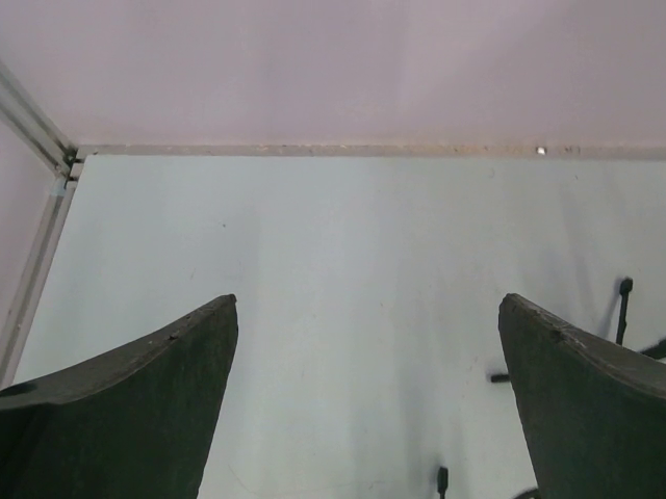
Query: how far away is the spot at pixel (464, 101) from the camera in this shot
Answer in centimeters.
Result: 54.1 cm from the camera.
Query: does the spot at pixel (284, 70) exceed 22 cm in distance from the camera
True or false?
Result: true
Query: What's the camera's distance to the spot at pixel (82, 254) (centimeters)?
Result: Approximately 55.3 cm.
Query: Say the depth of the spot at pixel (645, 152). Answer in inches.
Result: It's 23.6 in away.
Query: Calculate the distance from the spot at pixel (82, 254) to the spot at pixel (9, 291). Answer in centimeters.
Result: That's roughly 9.6 cm.
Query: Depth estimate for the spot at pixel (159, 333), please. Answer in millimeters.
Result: 113 mm or so.
